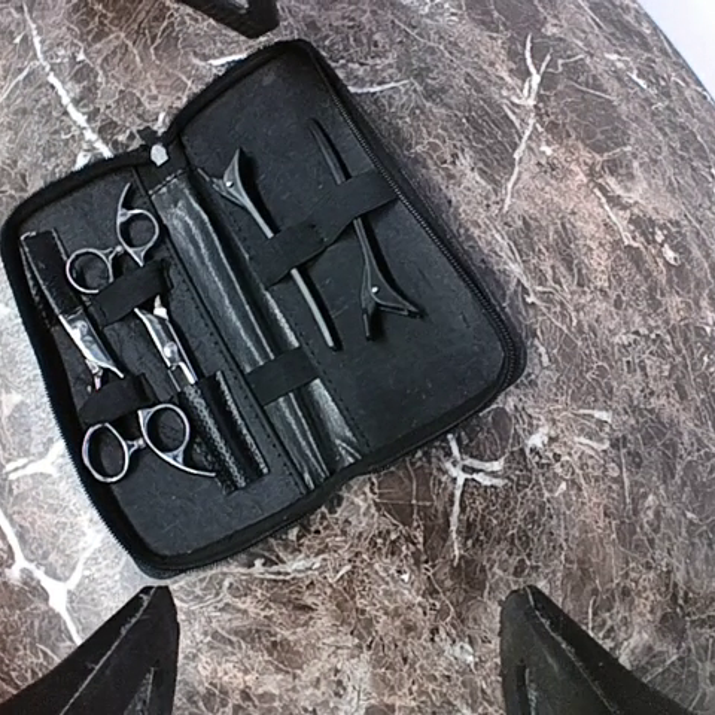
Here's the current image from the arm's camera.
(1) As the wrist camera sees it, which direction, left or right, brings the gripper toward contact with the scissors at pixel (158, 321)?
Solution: left
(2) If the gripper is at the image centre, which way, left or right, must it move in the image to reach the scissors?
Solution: left
